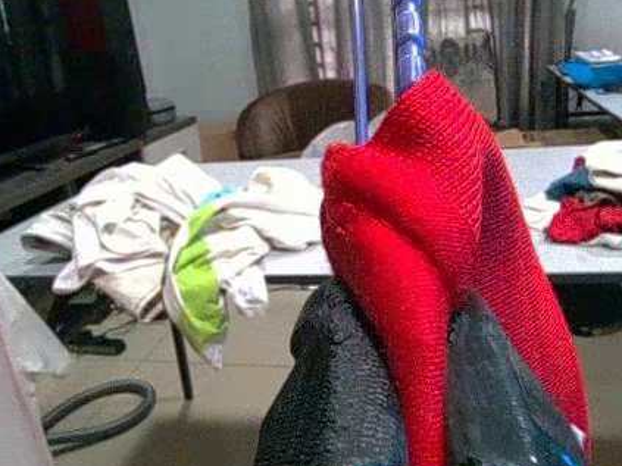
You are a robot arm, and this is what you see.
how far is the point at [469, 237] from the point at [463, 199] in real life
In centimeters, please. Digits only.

0.5

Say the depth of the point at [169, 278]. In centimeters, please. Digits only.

84.1

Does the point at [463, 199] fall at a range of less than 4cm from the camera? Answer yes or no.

No.

